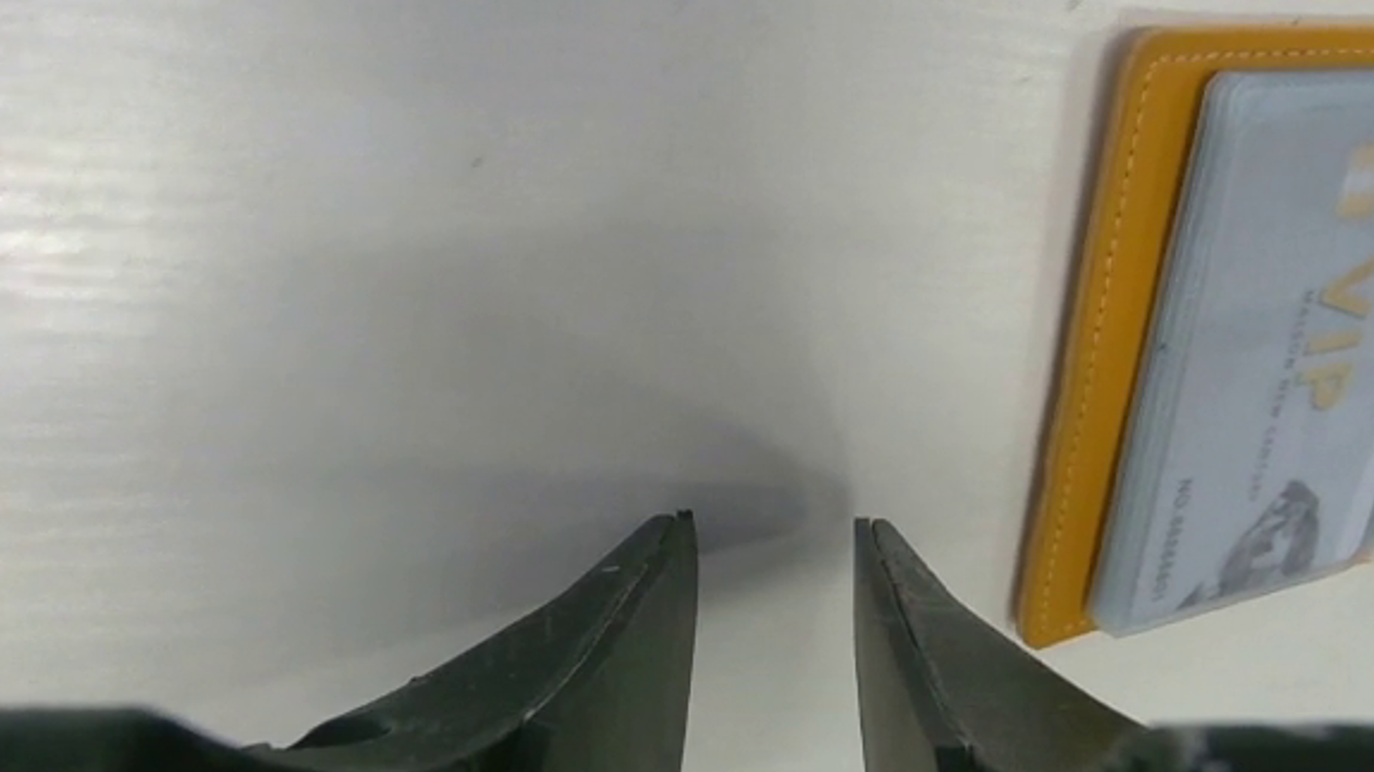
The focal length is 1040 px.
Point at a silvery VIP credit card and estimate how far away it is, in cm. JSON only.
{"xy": [1346, 156], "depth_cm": 15.4}
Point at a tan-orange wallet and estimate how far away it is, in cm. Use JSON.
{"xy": [1176, 58], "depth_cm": 13.9}
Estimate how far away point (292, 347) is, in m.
0.120
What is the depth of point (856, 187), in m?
0.135
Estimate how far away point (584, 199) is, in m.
0.124
